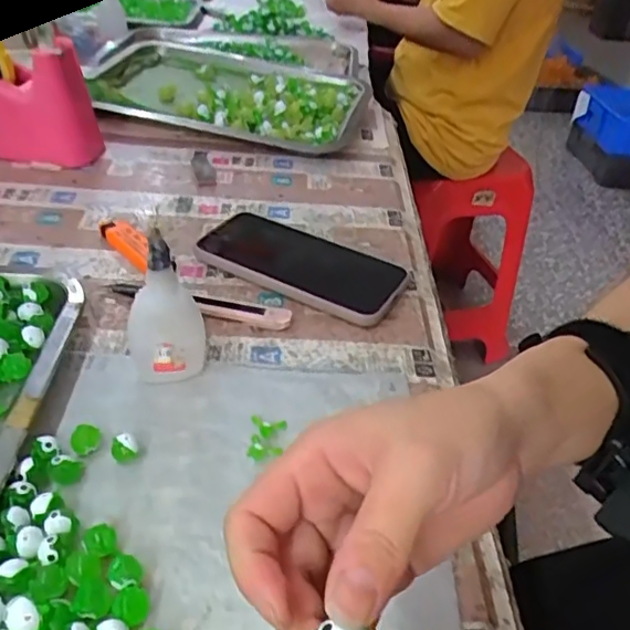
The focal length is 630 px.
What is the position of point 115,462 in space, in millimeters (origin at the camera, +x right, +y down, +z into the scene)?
(-110, 81, 346)

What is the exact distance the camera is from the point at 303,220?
56.2cm

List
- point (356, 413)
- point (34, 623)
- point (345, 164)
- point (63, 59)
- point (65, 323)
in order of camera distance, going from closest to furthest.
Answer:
point (356, 413) → point (34, 623) → point (65, 323) → point (63, 59) → point (345, 164)

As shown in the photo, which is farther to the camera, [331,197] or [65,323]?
[331,197]

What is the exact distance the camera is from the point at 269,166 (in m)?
0.65

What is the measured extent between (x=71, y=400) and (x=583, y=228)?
8.112 feet

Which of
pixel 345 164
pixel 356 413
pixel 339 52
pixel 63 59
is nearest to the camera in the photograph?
pixel 356 413

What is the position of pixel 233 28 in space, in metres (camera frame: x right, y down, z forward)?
(-0.128, -0.451, 0.988)

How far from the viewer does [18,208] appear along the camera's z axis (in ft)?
1.82

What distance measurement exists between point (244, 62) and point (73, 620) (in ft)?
2.32

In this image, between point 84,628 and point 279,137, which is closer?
point 84,628

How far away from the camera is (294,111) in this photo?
0.70 metres

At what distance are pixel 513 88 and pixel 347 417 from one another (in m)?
1.12

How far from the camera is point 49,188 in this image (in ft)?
1.92

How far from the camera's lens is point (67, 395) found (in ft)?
1.26

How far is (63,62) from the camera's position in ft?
1.87

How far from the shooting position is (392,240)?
1.795 ft

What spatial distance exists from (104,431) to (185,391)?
0.06m

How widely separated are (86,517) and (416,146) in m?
1.09

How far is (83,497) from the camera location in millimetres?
327

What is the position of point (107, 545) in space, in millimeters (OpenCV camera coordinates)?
(-97, 108, 294)

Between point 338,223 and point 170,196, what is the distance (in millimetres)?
160
